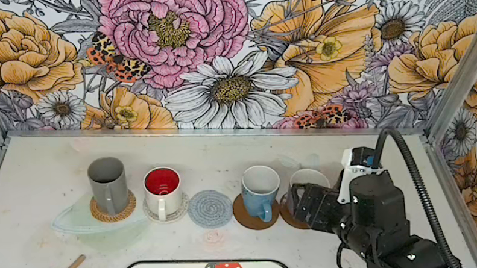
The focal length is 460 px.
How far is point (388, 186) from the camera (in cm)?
60.8
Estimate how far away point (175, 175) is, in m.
1.043
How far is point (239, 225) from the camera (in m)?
1.057
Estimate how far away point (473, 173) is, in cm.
112.6
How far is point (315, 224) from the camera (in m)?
0.726
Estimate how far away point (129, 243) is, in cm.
103.1
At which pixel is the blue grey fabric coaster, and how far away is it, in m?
(209, 208), 1.079 m
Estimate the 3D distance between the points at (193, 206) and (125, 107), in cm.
35.0
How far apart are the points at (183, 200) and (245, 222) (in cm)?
15.6
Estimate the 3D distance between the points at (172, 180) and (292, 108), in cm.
42.0
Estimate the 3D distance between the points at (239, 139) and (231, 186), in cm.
17.3
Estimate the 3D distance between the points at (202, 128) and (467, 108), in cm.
68.2
